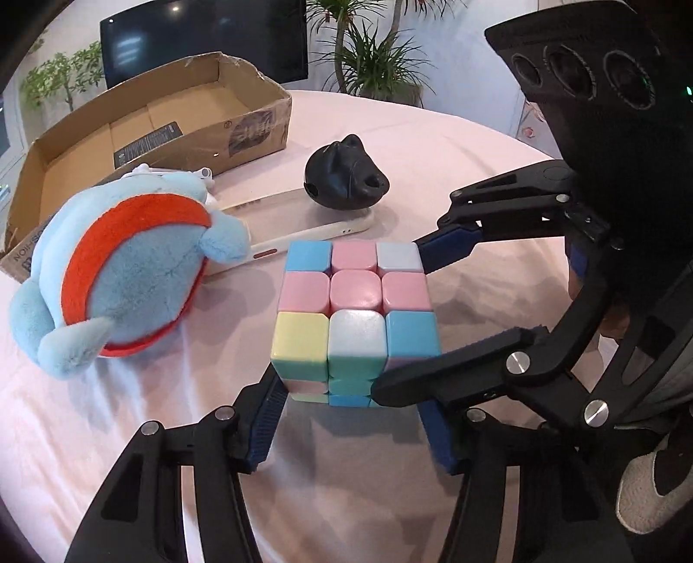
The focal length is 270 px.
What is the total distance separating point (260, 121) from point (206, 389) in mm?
294

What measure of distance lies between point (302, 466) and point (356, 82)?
1.666 metres

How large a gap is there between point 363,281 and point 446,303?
0.088 m

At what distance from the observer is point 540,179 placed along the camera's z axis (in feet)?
0.325

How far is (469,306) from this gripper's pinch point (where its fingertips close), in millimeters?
92

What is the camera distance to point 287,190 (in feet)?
0.832

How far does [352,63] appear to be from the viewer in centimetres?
112.6

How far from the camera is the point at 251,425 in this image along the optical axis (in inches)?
2.86

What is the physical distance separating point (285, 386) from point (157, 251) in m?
0.090

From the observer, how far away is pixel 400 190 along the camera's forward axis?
26.1cm

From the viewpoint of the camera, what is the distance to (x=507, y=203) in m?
0.106

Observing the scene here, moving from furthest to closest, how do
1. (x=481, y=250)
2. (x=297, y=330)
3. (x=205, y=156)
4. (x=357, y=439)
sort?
1. (x=205, y=156)
2. (x=481, y=250)
3. (x=357, y=439)
4. (x=297, y=330)

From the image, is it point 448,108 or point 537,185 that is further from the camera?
point 448,108

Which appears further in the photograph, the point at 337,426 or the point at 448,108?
the point at 448,108

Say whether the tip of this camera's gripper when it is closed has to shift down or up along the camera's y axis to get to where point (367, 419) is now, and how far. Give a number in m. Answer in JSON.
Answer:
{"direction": "down", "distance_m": 0.028}

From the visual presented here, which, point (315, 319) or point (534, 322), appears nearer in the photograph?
point (315, 319)

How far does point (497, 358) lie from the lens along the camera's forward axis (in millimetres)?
67

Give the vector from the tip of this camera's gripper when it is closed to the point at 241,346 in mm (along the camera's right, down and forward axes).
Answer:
(-61, -2, 13)

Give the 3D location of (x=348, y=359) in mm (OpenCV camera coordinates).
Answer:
(0, 22, 84)

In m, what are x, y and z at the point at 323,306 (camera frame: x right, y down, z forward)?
(-0.008, 0.006, 0.096)

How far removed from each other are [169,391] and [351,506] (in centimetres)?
11.4

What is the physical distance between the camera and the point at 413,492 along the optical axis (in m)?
0.095

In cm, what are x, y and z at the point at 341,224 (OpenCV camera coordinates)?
(-0.4, -5.2, 20.5)

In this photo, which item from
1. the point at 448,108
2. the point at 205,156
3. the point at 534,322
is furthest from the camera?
the point at 448,108

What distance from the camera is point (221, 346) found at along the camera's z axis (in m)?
0.143

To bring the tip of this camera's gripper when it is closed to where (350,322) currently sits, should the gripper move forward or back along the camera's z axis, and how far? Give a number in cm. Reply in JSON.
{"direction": "back", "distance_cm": 4.0}

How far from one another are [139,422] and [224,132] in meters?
0.288
